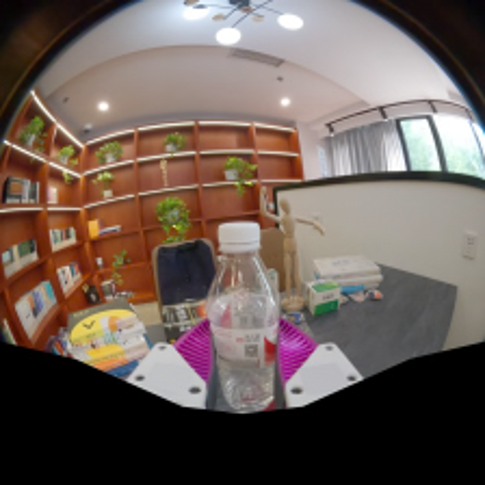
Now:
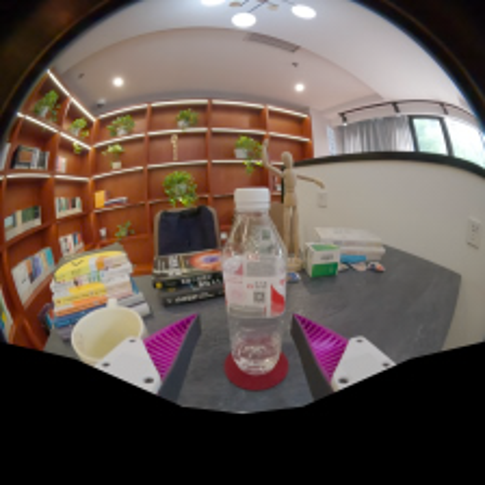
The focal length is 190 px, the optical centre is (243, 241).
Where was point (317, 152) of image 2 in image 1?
[306, 166]
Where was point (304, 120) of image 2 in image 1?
[291, 134]
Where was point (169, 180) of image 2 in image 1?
[162, 207]
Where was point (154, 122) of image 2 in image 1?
[142, 147]
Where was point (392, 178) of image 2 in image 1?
[387, 199]
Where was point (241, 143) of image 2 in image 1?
[230, 165]
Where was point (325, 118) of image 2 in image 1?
[312, 129]
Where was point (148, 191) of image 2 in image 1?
[141, 219]
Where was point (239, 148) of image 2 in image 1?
[228, 169]
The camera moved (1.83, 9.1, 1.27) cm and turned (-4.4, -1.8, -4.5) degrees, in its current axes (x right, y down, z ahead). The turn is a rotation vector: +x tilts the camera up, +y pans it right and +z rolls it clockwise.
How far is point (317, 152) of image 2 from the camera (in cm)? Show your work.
In image 1: (306, 166)
Lens distortion: too large to triangulate
Depth: about 255.8 cm
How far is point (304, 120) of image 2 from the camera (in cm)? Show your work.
In image 1: (291, 134)
Lens distortion: too large to triangulate
Depth: about 250.7 cm
